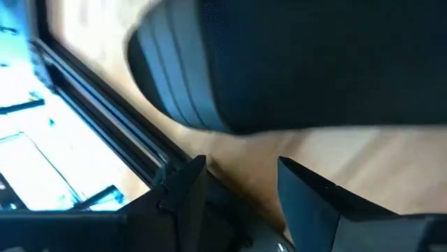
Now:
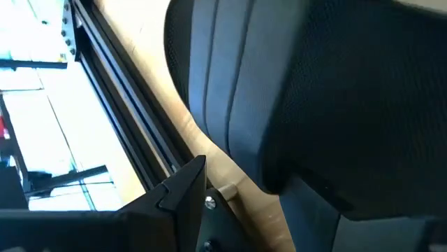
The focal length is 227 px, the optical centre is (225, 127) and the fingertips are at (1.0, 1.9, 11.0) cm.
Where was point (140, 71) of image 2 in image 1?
[115, 90]
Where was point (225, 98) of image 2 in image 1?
[184, 93]
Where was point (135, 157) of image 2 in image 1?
[132, 161]
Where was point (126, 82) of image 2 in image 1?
[105, 101]
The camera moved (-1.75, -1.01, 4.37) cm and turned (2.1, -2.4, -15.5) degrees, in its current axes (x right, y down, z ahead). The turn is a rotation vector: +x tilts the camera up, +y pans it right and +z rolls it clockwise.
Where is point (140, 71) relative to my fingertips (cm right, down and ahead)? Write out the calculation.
Same point in image 1: (115, 90)
Lens distortion: small
Corrected for the turn = (115, 90) rotated by (-2.1, 2.4, 15.5) degrees = (139, 73)
Shift in y = 73 − 71 = 2 px, too small to triangulate
Depth by eye ≈ 22.7 cm
Right of the camera = (x − centre x) × depth / focal length = (140 − 225) × 22.7 / 227 = -8.5 cm
Down from the camera = (y − centre y) × depth / focal length = (71 − 127) × 22.7 / 227 = -5.6 cm
Offset = (right, down, depth) − fingertips = (-8.5, -5.6, 22.7) − (1.0, 1.9, 11.0) = (-9.5, -7.5, 11.7) cm
Between the fingers? no
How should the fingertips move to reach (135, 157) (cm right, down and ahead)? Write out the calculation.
Same point in image 1: (132, 161)
Lens distortion: small
Corrected for the turn = (132, 161) rotated by (-2.1, 2.4, 15.5) degrees = (136, 144)
Shift in y = 144 − 157 = -13 px
Pixels from centre = 144 − 127 = 17 px
Depth = (focal length × move down − pixels from centre × move ahead) / shift = (227 × (-1.01) − 17 × 4.37) / (-13) = (-229.27 − 74.29) / (-13) = -303.56 / (-13) = 23.4 cm
Right of the camera = (x − centre x) × depth / focal length = (135 − 225) × 23.4 / 227 = -9.3 cm
Down from the camera = (y − centre y) × depth / focal length = (157 − 127) × 23.4 / 227 = 3.1 cm
Offset = (right, down, depth) − fingertips = (-9.3, 3.1, 23.4) − (1.0, 1.9, 11.0) = (-10.3, 1.2, 12.4) cm
Between the fingers? no
